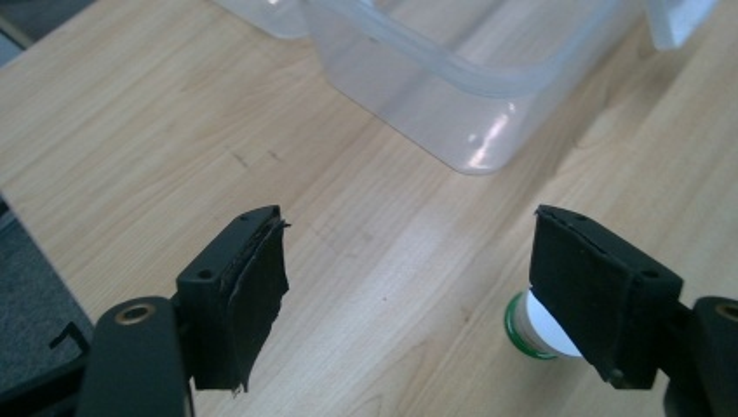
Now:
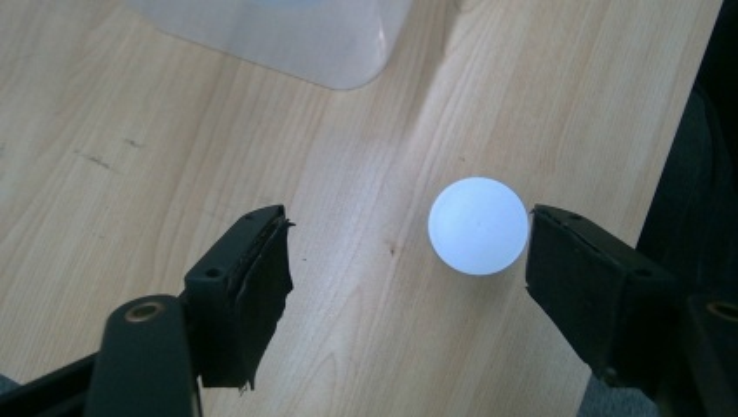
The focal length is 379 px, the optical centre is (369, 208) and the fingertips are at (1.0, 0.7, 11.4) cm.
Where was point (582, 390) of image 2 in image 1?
out of view
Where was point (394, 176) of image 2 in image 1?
[486, 255]
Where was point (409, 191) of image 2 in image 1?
[497, 273]
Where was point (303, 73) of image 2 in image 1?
[433, 149]
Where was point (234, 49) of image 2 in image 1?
[383, 114]
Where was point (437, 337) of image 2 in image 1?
[487, 415]
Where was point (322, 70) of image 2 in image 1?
[449, 152]
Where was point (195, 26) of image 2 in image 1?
[360, 89]
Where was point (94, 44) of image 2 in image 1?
[276, 78]
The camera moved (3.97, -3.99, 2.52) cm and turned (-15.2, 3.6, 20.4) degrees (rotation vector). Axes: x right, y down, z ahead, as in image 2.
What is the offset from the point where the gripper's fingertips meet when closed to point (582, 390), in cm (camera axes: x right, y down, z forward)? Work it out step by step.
In image 1: out of view, so can't triangulate
Depth by eye: about 19.0 cm
Right of the camera = (x - centre x) * depth / focal length = (582 - 369) * 19.0 / 379 = 10.7 cm
Down from the camera = (y - centre y) * depth / focal length = (390 - 208) * 19.0 / 379 = 9.1 cm
Offset = (right, down, depth) - fingertips = (10.7, 9.1, 19.0) - (1.0, 0.7, 11.4) = (9.7, 8.4, 7.6) cm
Between the fingers? no
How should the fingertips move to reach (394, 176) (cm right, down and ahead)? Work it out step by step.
In image 1: (486, 255)
Lens distortion: small
With the camera's turn undone = (486, 255) rotated by (15.2, -3.6, -20.4) degrees = (454, 116)
Disparity in x = 454 - 394 = 60 px
Pixels from centre = 454 - 369 = 85 px
Depth = (focal length * move right - pixels from centre * move ahead) / disparity = (379 * 3.97 - 85 * 2.52) / 60 = (1504.63 - 214.2) / 60 = 1290.43 / 60 = 21.5 cm
Right of the camera = (x - centre x) * depth / focal length = (394 - 369) * 21.5 / 379 = 1.4 cm
Down from the camera = (y - centre y) * depth / focal length = (176 - 208) * 21.5 / 379 = -1.8 cm
Offset = (right, down, depth) - fingertips = (1.4, -1.8, 21.5) - (1.0, 0.7, 11.4) = (0.4, -2.5, 10.1) cm
Between the fingers? no
